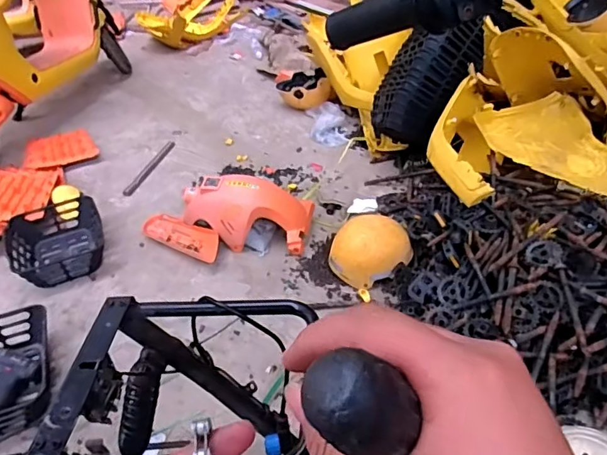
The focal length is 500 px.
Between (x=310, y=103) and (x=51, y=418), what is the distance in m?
2.29

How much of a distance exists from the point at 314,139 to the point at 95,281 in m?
1.21

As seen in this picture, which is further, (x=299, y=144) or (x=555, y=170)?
(x=299, y=144)

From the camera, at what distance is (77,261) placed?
1.73 meters

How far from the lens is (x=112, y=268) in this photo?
1.76m

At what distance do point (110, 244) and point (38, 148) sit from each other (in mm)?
969

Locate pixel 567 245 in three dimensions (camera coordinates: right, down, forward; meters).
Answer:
(0.704, 0.047, 1.329)

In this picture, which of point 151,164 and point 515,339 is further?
point 151,164

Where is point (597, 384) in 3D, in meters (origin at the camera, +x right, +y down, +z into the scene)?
(0.701, 0.374, 1.189)

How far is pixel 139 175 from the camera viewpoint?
228.7 cm

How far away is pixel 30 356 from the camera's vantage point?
138.7 cm

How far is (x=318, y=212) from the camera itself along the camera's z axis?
1.92 metres

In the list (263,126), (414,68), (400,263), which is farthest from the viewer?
(263,126)

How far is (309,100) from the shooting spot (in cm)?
262.3

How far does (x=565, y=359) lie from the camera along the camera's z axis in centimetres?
121.6

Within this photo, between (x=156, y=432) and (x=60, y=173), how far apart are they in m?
1.46

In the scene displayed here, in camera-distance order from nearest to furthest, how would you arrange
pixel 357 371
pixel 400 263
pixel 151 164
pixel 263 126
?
1. pixel 357 371
2. pixel 400 263
3. pixel 151 164
4. pixel 263 126

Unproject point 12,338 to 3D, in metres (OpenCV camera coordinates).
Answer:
(-0.837, 0.319, 1.466)

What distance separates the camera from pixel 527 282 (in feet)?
4.29

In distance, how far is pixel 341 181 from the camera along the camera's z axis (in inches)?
83.39

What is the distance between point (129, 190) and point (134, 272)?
0.56 metres

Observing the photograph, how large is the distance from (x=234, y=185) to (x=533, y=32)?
1056 mm

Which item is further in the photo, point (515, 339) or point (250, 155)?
point (250, 155)
